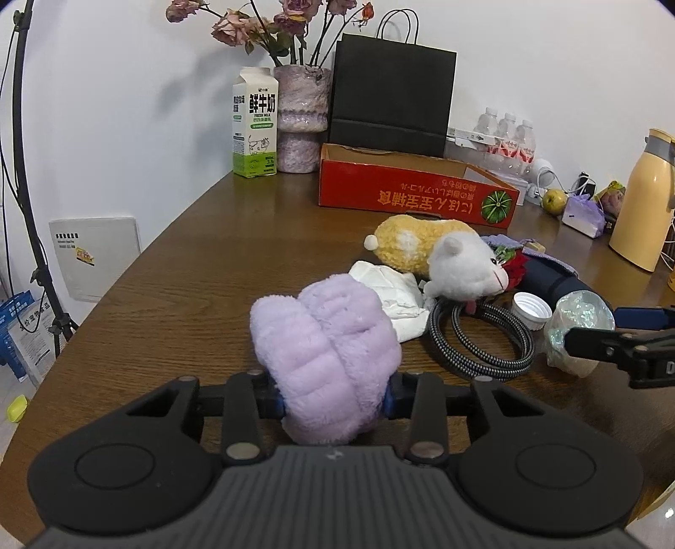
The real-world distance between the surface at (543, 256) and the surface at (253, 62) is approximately twenty-nine inches.
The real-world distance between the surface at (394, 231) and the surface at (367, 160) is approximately sixteen inches.
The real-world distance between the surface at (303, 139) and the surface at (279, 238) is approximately fourteen inches.
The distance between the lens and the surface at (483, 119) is twenty-seven inches.
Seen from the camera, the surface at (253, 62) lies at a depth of twenty-four inches.
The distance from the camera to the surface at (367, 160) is twenty-five inches.
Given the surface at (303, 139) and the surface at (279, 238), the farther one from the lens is the surface at (303, 139).
